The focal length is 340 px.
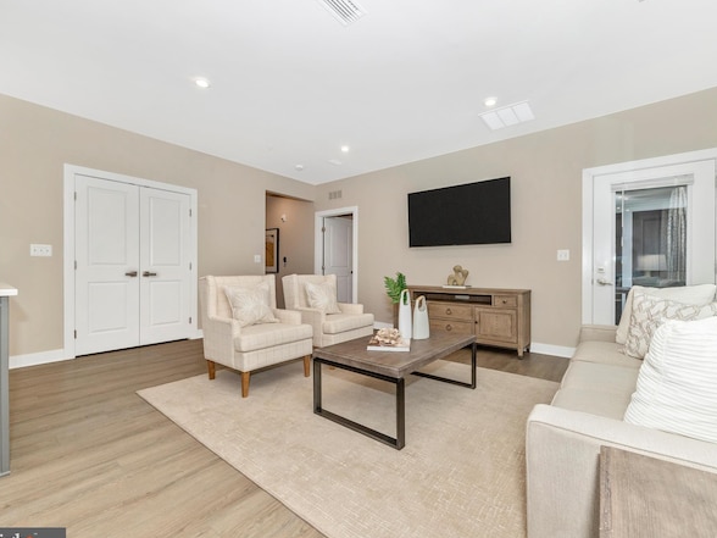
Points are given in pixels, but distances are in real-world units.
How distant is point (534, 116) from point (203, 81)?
320cm

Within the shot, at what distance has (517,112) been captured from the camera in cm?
337

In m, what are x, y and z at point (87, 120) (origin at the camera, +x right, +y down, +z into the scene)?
(-2.92, -1.60, 3.64)

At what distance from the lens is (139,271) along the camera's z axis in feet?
13.3

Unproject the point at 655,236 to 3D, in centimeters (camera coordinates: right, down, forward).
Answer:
(288, -32, 324)

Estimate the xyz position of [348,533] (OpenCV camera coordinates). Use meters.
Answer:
(-0.04, 0.99, 1.28)

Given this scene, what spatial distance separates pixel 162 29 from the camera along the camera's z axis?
224 centimetres

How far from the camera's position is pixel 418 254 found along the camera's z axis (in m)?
4.92

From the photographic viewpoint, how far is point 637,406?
3.33 feet

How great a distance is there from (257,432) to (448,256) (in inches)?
133

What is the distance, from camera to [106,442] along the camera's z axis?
1.93 metres

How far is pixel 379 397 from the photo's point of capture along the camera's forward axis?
100 inches

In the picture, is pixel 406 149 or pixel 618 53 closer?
pixel 618 53

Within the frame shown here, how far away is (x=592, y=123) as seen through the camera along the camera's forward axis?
3.48 m

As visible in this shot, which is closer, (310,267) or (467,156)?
(467,156)

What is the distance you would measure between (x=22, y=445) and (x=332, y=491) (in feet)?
5.78

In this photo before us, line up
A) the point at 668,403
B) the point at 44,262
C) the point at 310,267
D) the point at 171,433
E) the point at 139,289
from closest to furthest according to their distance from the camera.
the point at 668,403 → the point at 171,433 → the point at 44,262 → the point at 139,289 → the point at 310,267

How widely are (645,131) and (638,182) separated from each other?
0.48 meters

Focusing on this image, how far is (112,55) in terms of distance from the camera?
251 centimetres

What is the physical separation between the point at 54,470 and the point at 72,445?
0.78 ft

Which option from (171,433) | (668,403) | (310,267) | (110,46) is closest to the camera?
(668,403)

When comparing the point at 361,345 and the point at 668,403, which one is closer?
the point at 668,403

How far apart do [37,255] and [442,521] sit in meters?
4.19
